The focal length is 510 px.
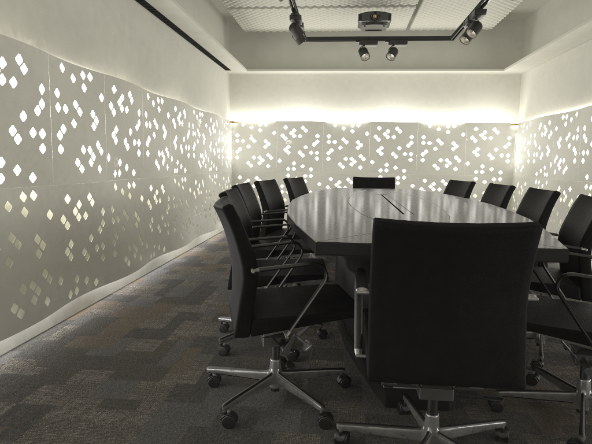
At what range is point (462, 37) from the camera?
4219 millimetres

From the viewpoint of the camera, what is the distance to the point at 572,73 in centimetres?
495

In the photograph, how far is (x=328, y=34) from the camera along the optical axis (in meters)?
6.56

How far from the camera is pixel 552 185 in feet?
17.0

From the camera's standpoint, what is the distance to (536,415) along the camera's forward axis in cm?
184

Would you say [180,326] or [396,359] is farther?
[180,326]

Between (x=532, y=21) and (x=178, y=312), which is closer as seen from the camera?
(x=178, y=312)

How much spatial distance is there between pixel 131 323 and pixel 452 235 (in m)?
2.09

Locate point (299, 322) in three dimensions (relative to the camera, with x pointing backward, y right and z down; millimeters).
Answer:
(-1733, 11, 341)

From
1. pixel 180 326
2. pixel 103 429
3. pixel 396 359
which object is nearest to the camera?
pixel 396 359

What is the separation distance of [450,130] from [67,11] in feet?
15.8

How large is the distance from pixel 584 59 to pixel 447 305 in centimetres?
440

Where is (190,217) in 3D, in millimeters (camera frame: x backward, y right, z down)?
(-4962, -1021, -48)

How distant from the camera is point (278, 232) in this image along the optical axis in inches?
149

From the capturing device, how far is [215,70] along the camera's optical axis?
6028mm

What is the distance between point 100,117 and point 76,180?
0.50 metres

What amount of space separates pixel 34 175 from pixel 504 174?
217 inches

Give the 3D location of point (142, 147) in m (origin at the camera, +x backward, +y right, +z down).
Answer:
(-3.75, -1.12, -0.54)

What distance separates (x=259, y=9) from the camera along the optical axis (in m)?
5.44

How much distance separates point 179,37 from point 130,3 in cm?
109

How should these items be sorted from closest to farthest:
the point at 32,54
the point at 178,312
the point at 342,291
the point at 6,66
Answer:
the point at 342,291 → the point at 6,66 → the point at 32,54 → the point at 178,312

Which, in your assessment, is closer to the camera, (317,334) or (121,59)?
(317,334)

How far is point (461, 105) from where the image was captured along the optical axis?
6.51m
